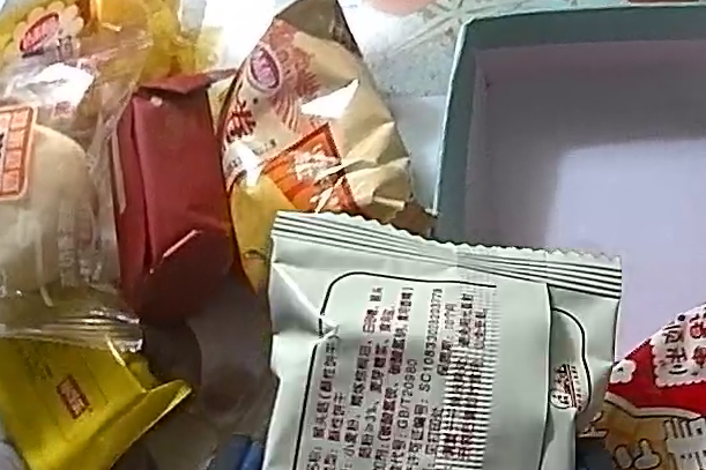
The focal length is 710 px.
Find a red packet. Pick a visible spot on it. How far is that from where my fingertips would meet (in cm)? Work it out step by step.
Where the fingertips would meet: pixel (409, 460), depth ~ 12.9 cm
Red packet: pixel (166, 203), depth ~ 18.7 cm
Ahead = object depth - fingertip depth = 18.7 - 12.9 = 5.8 cm
Right of the fingertips ~ -6.6 cm
Down from the fingertips ~ -5.3 cm
Straight-line distance = sqrt(ahead**2 + right**2 + down**2) = sqrt(5.8**2 + (-6.6)**2 + (-5.3)**2) = 10.3 cm
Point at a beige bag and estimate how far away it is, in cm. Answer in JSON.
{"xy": [311, 134], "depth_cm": 18.8}
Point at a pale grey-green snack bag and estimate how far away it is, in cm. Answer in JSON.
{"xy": [426, 446], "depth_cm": 10.5}
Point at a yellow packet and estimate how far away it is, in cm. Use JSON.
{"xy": [68, 394], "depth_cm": 19.8}
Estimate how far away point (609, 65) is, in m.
0.20
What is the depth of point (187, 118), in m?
0.20
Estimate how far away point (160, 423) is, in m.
0.21
